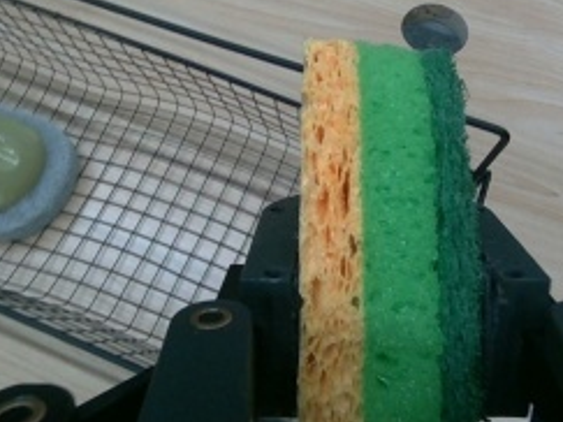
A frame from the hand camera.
Does the orange-and-green layered sponge at (388, 249) appear deeper in the image than the surface at (436, 31)? Format: JSON
=> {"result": false}
What's the camera depth reading for the surface at (144, 353) (centimeters)? Format: JSON
=> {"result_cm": 28.5}
Distance, the orange-and-green layered sponge at (388, 249) to the surface at (313, 302) (centimeters)? Format: JSON
=> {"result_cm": 1.3}
How far away does the surface at (485, 79) sit from the point where this was shot (centimeters)? Format: JSON
=> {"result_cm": 34.3}
